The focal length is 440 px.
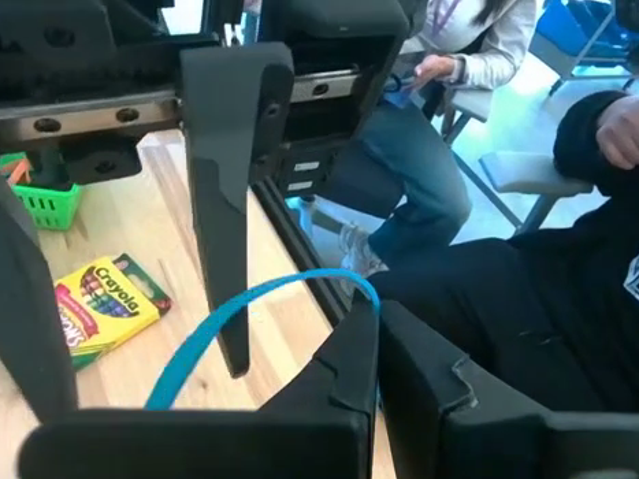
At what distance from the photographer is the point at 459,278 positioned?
0.78 meters

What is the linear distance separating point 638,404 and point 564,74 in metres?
3.19

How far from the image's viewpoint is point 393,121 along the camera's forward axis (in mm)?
1012

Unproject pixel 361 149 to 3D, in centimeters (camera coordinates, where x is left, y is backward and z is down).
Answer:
(-9.4, -98.3, -19.8)

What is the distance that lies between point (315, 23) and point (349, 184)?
0.84 metres

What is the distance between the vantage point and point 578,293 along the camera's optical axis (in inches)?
27.58

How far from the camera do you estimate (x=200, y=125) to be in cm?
11.0

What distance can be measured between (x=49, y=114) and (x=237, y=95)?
0.05 metres

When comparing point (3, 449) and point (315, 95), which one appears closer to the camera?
point (315, 95)

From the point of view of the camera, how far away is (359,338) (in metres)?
0.08

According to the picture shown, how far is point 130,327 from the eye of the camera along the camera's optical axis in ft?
1.11

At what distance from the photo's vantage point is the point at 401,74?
1.05 meters

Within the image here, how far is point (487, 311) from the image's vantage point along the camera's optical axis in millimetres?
731

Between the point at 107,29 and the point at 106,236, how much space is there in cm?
32.7

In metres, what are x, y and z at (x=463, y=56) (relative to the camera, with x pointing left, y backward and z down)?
(-0.343, -1.048, -0.436)

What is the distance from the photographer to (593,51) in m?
3.10

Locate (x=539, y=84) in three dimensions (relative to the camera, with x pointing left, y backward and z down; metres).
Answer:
(-1.704, -3.370, -1.201)

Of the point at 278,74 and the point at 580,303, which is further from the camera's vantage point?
the point at 580,303

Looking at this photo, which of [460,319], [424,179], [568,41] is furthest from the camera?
[568,41]

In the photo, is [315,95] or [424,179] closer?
[315,95]

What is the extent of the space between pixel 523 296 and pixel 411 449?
74.8cm

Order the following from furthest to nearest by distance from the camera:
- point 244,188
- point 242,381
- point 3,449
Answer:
point 242,381
point 3,449
point 244,188

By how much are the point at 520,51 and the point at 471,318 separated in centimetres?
71.8
